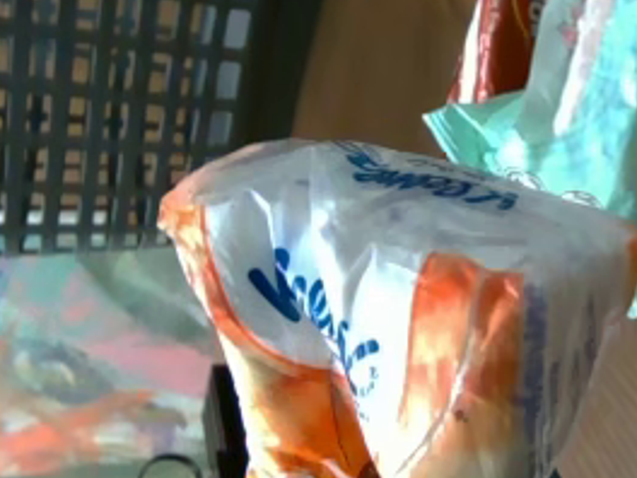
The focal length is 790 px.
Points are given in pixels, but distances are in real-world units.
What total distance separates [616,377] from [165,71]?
393 millimetres

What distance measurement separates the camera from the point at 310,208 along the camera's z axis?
8.8cm

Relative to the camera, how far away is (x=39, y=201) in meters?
0.561

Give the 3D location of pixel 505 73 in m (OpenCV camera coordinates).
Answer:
(0.060, -0.053, 0.244)

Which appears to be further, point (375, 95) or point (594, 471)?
point (375, 95)

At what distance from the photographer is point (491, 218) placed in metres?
0.081

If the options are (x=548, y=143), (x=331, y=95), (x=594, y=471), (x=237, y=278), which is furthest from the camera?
(x=331, y=95)

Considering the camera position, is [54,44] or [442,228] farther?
[54,44]

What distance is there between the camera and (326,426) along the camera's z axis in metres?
0.106

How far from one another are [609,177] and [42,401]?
112.2 cm

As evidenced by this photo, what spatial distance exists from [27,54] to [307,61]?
173 mm

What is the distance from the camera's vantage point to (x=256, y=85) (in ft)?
1.791

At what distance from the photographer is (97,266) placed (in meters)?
1.067

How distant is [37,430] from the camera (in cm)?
120.4

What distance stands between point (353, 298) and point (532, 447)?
22 mm

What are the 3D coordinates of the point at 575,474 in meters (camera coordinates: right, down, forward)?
(0.077, 0.071, 0.227)

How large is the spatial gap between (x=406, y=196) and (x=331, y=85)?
1.375 ft

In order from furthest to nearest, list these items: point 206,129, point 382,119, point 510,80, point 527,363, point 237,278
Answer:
point 206,129, point 382,119, point 510,80, point 237,278, point 527,363

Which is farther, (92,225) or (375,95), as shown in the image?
(92,225)

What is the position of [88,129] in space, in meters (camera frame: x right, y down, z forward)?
(-0.147, -0.072, 0.538)

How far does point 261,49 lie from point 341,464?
0.454 metres

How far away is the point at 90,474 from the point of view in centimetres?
126.5

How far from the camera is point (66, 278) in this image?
1069mm
